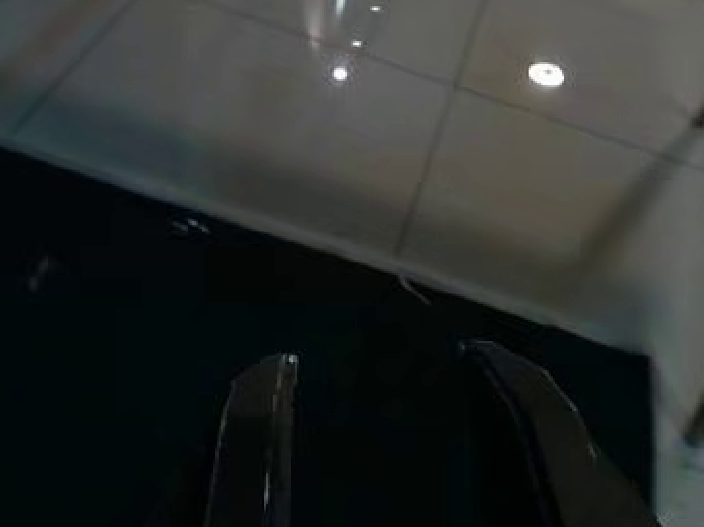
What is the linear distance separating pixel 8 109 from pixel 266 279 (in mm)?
459

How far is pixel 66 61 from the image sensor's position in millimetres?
1174

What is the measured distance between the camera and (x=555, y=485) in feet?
0.247

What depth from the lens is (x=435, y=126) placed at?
4.040ft

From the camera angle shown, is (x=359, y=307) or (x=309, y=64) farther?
(x=309, y=64)

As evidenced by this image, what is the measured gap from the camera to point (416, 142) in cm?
120.3

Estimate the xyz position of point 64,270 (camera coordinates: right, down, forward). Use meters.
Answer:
(-0.348, 0.008, 0.945)

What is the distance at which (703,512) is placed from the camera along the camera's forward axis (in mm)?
912

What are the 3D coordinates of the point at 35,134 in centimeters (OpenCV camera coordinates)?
(-43.7, -17.8, 107.3)

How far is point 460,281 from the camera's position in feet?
3.433

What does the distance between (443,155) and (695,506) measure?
1.907ft

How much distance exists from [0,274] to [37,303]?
6.3 cm

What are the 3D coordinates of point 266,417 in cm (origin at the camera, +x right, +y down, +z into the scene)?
(-0.9, 1.7, 8.5)

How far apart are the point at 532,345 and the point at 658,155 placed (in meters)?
0.471

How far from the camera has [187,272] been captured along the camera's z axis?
3.198 ft

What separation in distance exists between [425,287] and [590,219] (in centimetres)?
30.1

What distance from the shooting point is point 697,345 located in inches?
41.41

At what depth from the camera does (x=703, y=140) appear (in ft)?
4.346

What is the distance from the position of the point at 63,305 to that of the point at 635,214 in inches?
32.20
